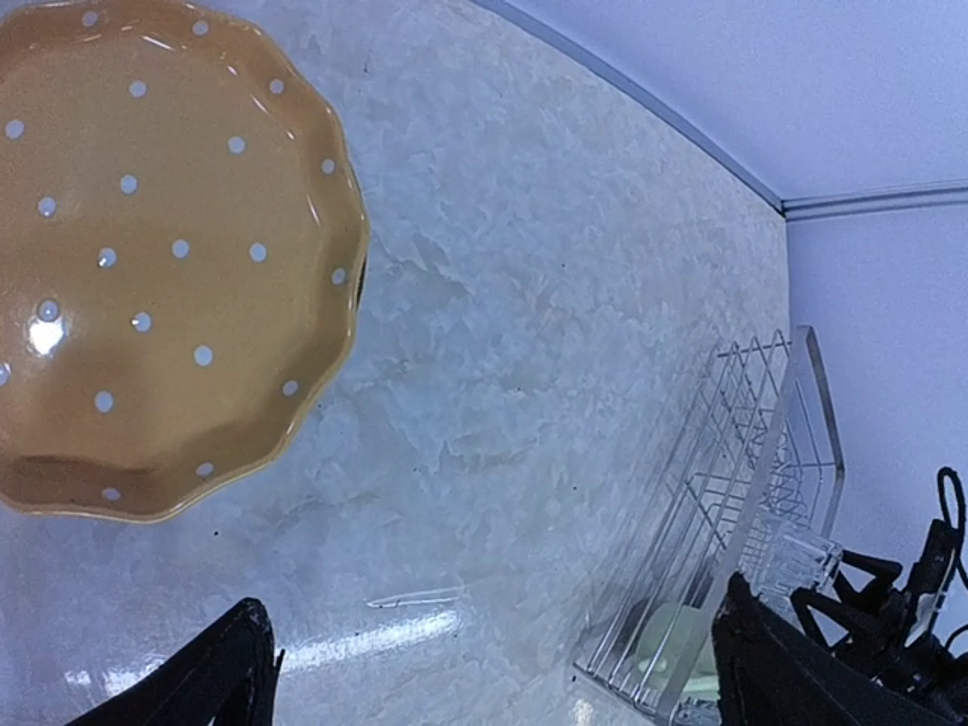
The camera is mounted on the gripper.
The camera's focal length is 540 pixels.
> Would you need to slide right to line up with the yellow plate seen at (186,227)?
no
> wrist cam: the yellow plate above or below the jaws' center line, how far
up by 0.06 metres
> Forward distance along the approach axis, fingertips to the yellow plate?
0.12 metres
